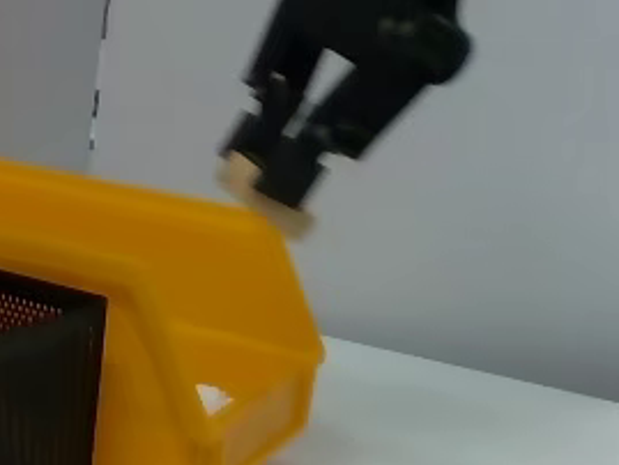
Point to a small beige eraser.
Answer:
[286,215]

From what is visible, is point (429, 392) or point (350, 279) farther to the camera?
point (350, 279)

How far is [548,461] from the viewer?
721 mm

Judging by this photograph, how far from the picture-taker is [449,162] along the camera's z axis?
0.889 meters

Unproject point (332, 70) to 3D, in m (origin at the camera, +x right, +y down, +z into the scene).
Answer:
(0.014, -0.103, 0.891)

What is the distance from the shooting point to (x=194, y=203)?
0.645 metres

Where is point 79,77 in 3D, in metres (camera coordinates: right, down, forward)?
(-0.149, -0.101, 0.904)

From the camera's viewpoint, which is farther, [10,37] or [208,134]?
[208,134]

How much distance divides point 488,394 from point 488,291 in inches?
3.86

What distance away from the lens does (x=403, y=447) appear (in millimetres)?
711

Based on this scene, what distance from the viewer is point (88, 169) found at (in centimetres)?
93.9

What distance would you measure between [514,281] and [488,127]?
0.099 m

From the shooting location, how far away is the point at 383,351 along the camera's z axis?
88.2 centimetres

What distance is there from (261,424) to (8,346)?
15.8 centimetres

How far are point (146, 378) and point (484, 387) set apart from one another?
0.353 m

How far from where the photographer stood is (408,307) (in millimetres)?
912

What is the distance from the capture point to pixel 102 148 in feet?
3.068
